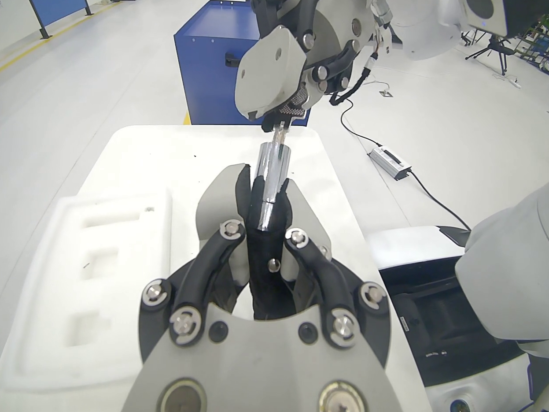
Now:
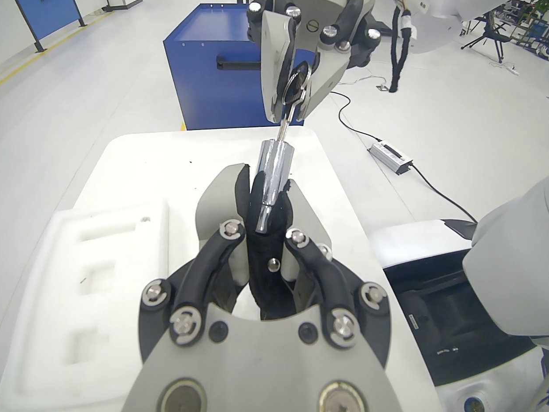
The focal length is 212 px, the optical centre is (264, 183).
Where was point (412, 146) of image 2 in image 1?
[411, 152]
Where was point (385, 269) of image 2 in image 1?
[381, 271]
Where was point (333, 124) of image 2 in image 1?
[335, 126]
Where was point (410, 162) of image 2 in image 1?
[409, 169]
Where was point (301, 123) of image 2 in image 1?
[305, 123]
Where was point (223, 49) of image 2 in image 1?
[231, 46]
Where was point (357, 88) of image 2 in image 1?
[360, 93]
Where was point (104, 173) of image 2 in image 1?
[109, 162]
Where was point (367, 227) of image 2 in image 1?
[364, 230]
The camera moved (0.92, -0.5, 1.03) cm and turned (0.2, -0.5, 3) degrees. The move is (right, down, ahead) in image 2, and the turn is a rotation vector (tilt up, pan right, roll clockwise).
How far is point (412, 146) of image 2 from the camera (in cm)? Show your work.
Match in image 1: (411, 152)
Lens distortion: small
Without the rotation = (411, 152) rotated by (-0.2, 0.5, -3) degrees = (412, 145)
Shift in y = 145 - 146 = -1 px, too small to triangulate
Depth ≈ 161.1 cm
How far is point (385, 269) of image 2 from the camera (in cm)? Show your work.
Match in image 1: (381, 271)
Lens distortion: small
Without the rotation = (381, 271) rotated by (-0.2, 0.5, -3) degrees = (388, 266)
Shift in x = 388 - 385 = 3 px, too small to triangulate
Depth ≈ 62.5 cm
